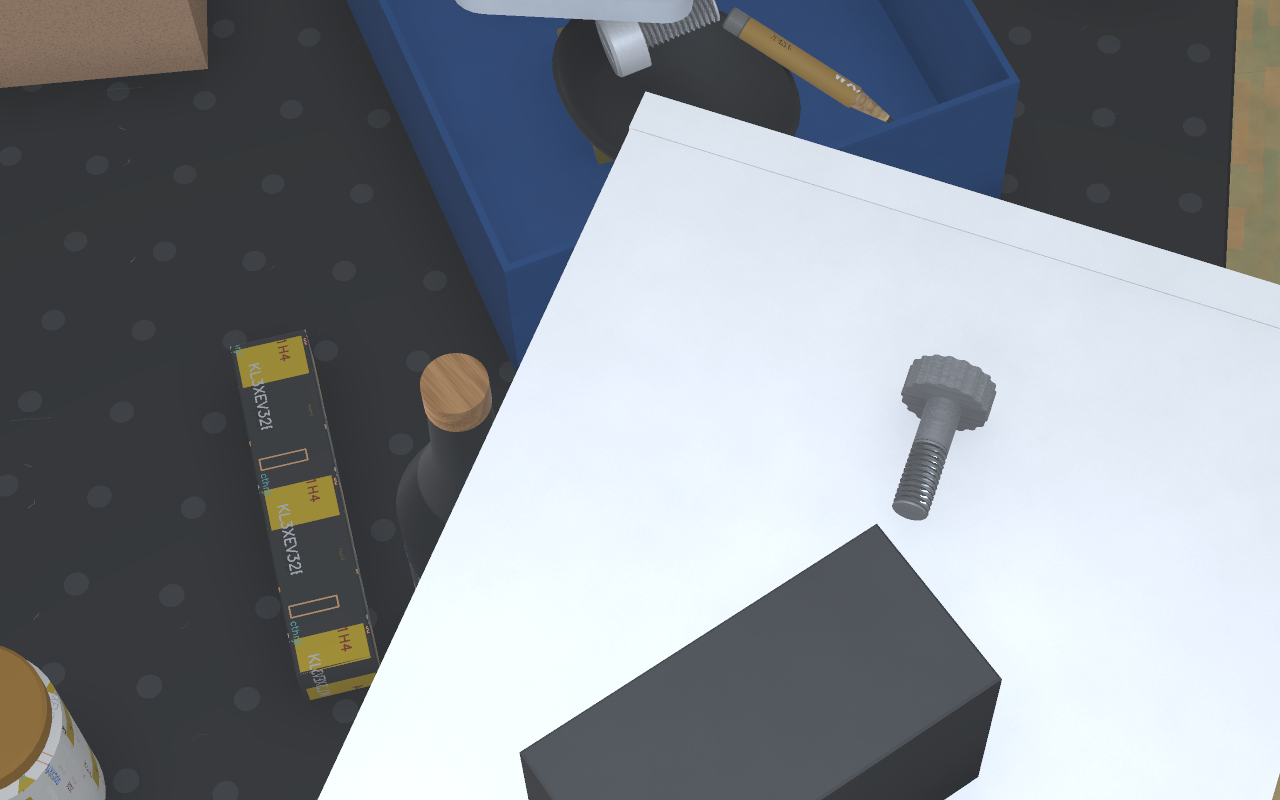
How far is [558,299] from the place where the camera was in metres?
0.884

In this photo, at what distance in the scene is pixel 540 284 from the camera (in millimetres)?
1407

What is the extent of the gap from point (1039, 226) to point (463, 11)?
0.776 metres

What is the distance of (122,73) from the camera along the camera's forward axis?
159.1cm

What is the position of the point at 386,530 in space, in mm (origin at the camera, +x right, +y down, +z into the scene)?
(-139, 71, 1446)

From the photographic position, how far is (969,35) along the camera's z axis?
1.469m

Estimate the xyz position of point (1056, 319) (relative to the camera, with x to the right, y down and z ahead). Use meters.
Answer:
(0.138, -0.027, 0.875)

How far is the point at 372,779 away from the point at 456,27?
34.12 inches

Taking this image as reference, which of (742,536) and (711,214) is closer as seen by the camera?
(742,536)

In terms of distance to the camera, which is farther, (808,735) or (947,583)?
(947,583)

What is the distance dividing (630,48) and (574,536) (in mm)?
689

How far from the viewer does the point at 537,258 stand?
1.386 m

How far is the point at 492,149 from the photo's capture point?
155.9cm

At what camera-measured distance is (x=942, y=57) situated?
1.527 meters

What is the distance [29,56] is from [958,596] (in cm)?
91.1

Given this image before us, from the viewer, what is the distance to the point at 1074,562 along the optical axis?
83.3 cm

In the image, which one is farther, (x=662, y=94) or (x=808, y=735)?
(x=662, y=94)
